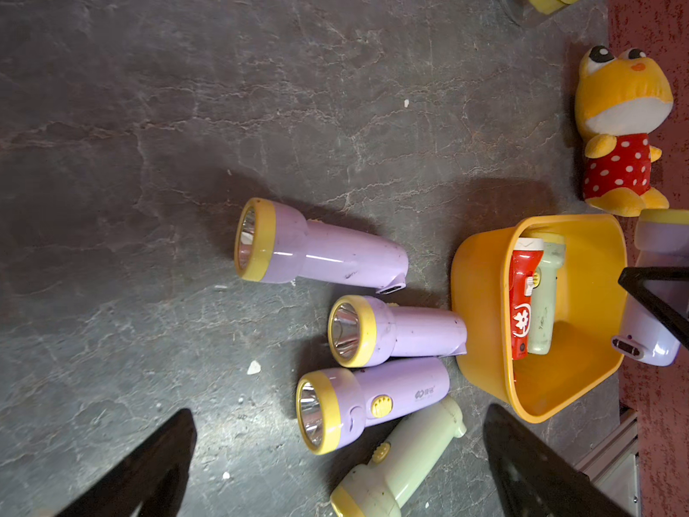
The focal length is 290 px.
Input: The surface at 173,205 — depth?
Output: about 6.7 in
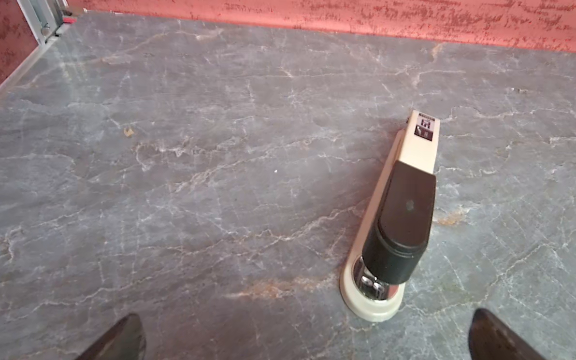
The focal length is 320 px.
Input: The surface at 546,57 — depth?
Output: about 15.2 in
